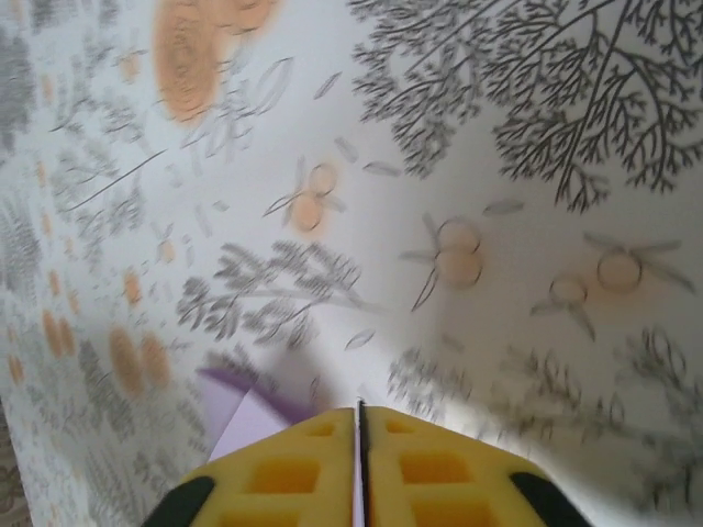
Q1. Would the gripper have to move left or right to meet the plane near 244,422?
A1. In this image, the plane near 244,422 sits on the gripper's left.

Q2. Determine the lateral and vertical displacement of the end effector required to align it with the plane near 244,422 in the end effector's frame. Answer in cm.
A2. In the gripper's own frame, pointing the fingers straight at the plane near 244,422 calls for a shift of 4.3 centimeters to the left and 5.2 centimeters down.

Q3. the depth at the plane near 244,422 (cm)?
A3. The depth of the plane near 244,422 is 16.3 centimeters.

